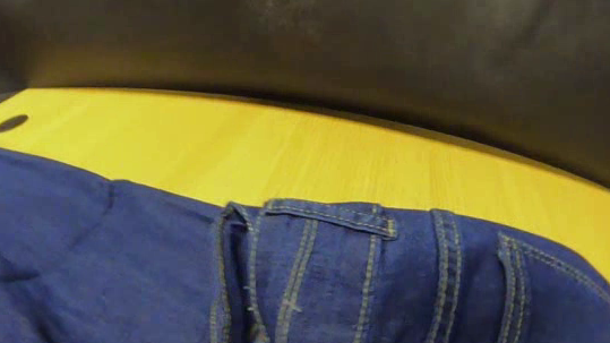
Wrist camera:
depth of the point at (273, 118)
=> 38.6 cm
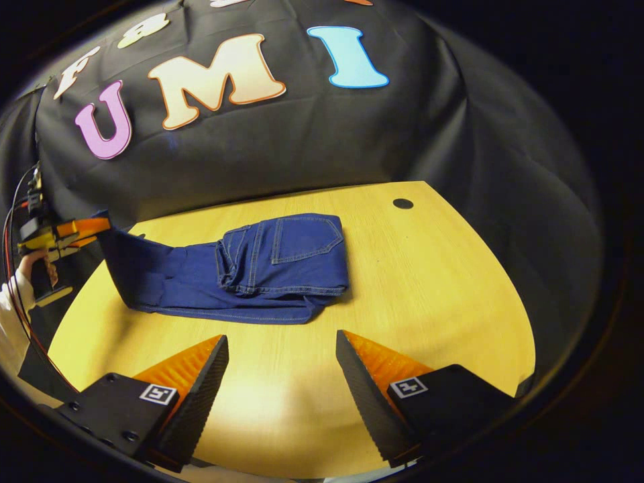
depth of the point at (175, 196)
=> 56.6 cm
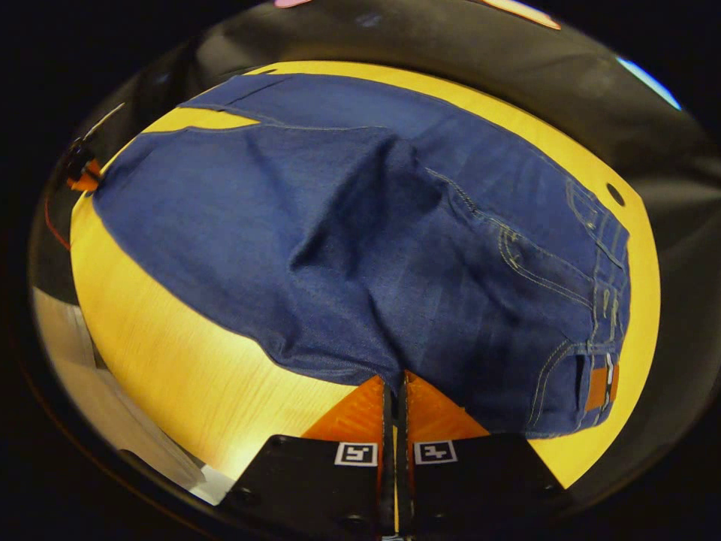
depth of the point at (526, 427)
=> 11.8 cm
